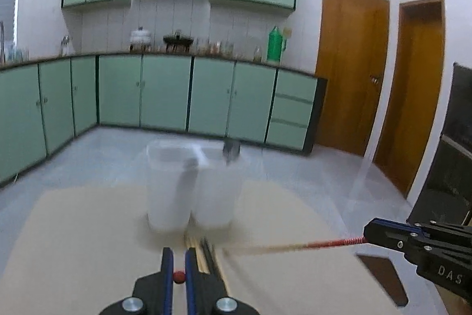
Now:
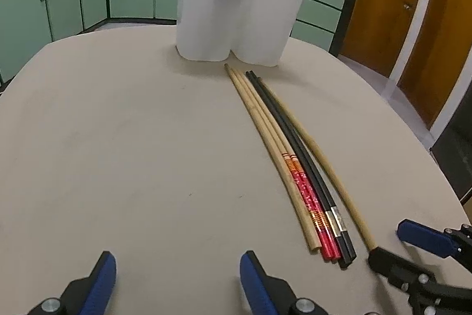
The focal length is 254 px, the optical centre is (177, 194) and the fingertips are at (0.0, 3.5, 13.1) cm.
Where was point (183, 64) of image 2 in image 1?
[149, 238]
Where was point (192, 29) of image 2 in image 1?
[160, 208]
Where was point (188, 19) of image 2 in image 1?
[157, 201]
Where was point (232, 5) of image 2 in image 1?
[189, 190]
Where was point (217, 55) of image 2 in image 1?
[180, 222]
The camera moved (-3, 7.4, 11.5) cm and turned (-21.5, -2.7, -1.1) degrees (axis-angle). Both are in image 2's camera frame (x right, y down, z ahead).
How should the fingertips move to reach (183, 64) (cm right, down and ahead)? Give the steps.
In image 1: (149, 238)
Lens distortion: too large to triangulate
Estimated depth ≈ 27.6 cm
Right of the camera ≈ 0.6 cm
Down from the camera ≈ -15.6 cm
From the fingertips = (right, down, depth) - fingertips = (0.6, -15.6, 27.6) - (0.0, 3.5, 13.1) = (0.6, -19.1, 14.5) cm
Between the fingers? no
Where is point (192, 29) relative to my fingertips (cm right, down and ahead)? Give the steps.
In image 1: (160, 208)
Lens distortion: too large to triangulate
Estimated depth ≈ 24.9 cm
Right of the camera ≈ 1.7 cm
Down from the camera ≈ -19.2 cm
From the fingertips = (right, down, depth) - fingertips = (1.7, -19.2, 24.9) - (0.0, 3.5, 13.1) = (1.7, -22.7, 11.8) cm
Between the fingers? no
